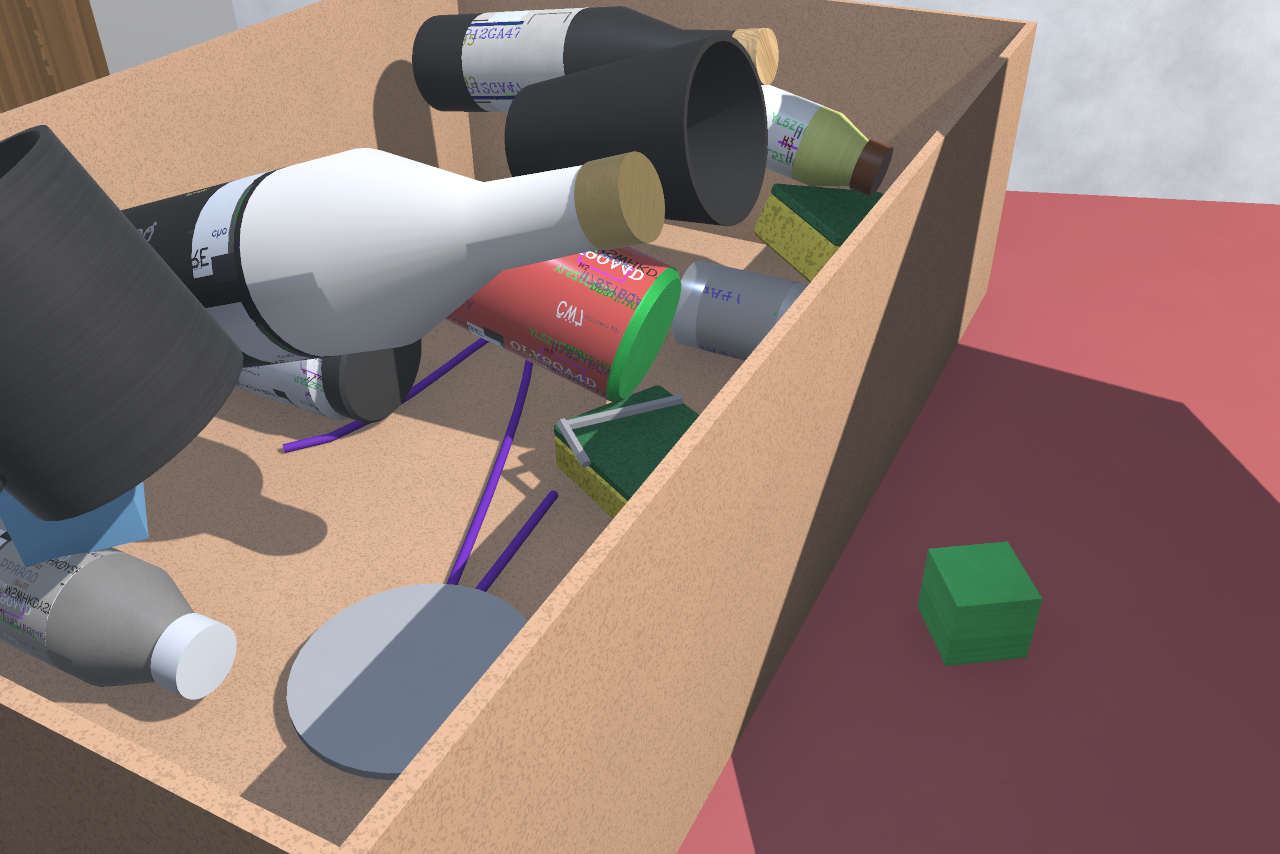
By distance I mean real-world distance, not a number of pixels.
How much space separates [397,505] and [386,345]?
0.462ft

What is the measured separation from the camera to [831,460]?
0.450m

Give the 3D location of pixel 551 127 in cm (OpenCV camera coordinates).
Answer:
(-4.2, -14.3, 53.5)

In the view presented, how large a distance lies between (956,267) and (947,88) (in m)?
0.136

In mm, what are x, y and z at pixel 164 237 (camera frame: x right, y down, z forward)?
(-186, -74, 440)

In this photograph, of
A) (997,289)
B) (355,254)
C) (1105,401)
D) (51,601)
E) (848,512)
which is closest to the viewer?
(355,254)

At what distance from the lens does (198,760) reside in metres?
0.422

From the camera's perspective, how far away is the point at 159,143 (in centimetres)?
59.9

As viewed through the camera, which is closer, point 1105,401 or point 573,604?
point 573,604

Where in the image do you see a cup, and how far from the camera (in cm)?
(656,125), 49.7 cm

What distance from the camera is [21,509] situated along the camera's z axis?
0.420m

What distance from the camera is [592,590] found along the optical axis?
261 mm

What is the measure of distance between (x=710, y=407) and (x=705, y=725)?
12.6 centimetres

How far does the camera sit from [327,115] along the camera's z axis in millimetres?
707

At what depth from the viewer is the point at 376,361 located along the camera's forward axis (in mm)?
577

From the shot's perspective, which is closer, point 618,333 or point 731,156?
point 618,333

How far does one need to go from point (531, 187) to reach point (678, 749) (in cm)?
19.1

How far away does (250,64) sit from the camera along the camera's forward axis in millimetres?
641
